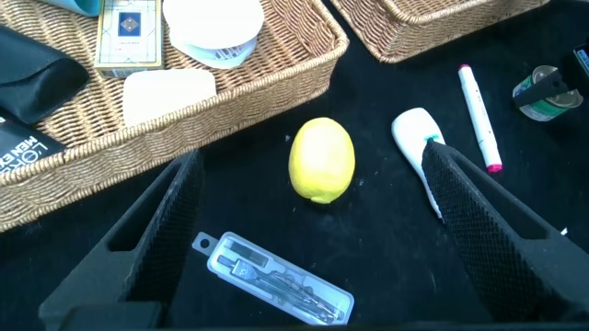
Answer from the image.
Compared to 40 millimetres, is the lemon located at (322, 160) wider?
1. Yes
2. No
1. Yes
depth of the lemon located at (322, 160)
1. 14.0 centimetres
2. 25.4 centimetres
2. 25.4 centimetres
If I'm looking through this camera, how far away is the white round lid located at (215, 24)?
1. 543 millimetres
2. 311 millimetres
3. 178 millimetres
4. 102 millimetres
2. 311 millimetres
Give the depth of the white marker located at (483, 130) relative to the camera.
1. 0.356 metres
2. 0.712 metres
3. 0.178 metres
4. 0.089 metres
1. 0.356 metres
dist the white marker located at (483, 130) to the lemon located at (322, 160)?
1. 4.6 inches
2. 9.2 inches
2. 9.2 inches
